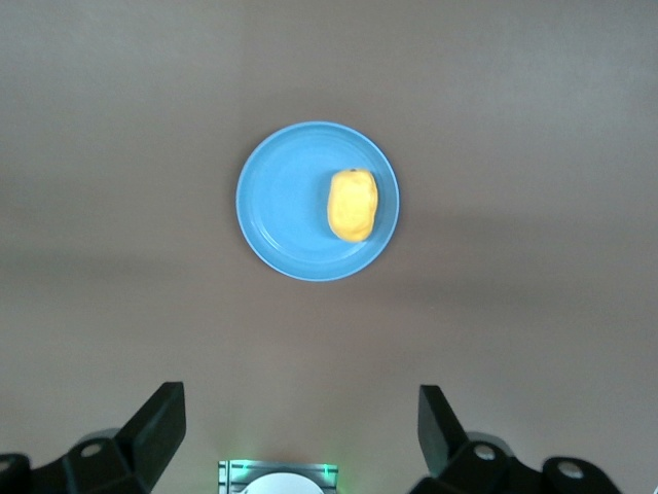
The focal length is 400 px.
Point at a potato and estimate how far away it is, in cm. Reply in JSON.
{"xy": [352, 205], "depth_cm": 46.2}
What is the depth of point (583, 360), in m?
0.595
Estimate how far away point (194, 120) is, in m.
0.470
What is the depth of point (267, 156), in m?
0.482
